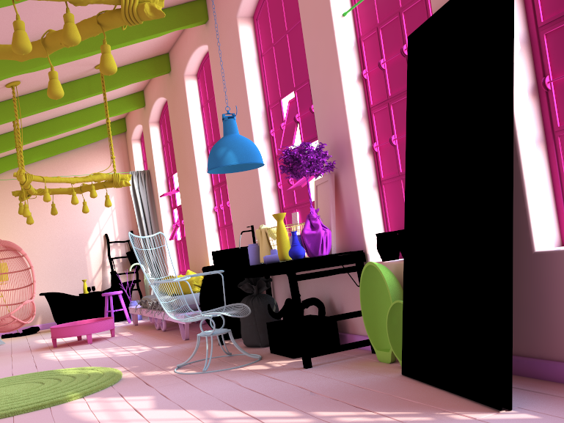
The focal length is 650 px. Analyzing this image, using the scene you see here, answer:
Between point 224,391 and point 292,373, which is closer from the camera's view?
point 224,391

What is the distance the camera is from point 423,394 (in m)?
3.60

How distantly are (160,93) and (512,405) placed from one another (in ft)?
28.4

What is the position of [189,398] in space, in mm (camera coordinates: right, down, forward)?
(-622, 1259, 4333)

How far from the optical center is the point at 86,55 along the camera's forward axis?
24.6 feet

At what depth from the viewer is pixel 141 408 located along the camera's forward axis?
4.21 meters

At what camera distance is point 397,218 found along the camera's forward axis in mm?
5132

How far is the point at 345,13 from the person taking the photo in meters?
5.32

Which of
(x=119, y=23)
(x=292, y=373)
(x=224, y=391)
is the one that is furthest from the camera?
(x=292, y=373)

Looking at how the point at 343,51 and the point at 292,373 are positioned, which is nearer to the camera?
the point at 292,373

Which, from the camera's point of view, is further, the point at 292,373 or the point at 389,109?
the point at 389,109

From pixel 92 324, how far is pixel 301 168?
191 inches

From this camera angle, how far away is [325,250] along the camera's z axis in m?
5.20

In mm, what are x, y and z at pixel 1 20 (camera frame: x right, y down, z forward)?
(-2712, -1852, 6283)

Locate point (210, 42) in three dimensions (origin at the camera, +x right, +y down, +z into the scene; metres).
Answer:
(-0.88, -2.09, 8.10)

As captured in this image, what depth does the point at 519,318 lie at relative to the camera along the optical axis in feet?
12.2

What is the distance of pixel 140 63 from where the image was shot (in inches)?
384

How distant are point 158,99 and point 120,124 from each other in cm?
296

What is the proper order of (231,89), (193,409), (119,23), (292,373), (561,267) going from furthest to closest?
(231,89) > (292,373) > (193,409) > (119,23) > (561,267)

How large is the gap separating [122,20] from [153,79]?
752cm

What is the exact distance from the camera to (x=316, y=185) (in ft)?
19.0

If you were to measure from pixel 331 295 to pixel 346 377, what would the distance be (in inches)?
59.9

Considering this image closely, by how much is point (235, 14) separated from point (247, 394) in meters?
4.53
